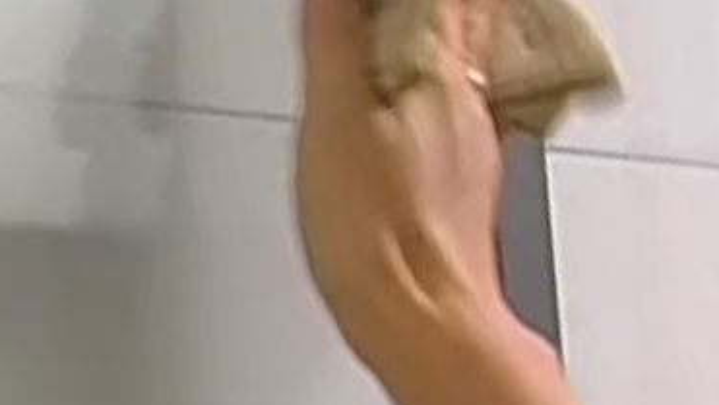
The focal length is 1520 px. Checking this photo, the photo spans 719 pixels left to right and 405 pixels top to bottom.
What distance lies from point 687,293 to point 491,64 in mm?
677

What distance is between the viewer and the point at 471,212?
0.411 metres

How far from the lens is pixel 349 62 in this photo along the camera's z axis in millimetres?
398

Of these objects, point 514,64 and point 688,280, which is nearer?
point 514,64

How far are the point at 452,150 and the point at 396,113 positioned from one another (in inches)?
0.78

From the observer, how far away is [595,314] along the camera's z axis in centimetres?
116.9

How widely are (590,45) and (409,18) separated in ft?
0.308

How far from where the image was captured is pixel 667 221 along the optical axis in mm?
1110

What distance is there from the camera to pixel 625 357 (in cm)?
118.0

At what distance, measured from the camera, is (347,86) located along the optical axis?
397 mm

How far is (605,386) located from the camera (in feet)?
3.911

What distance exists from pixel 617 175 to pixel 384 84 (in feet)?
2.525

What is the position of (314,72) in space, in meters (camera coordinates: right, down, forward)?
(-0.012, -0.035, 0.404)

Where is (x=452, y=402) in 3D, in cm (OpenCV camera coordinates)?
(2.2, 4.7, 36.4)

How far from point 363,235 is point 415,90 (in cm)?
4.5

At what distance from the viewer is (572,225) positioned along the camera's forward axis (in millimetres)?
1182

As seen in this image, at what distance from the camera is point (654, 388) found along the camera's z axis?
3.786ft

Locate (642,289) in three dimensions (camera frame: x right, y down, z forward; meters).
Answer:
(0.211, 0.065, 1.144)

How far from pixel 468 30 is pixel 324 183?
0.327 ft
